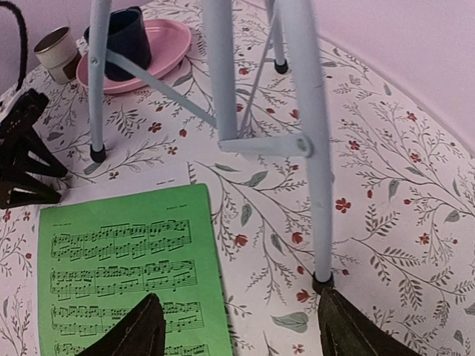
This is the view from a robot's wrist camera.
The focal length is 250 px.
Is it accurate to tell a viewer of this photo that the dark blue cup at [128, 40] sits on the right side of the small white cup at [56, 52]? yes
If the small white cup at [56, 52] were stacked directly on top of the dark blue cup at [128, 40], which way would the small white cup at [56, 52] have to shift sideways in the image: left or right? right
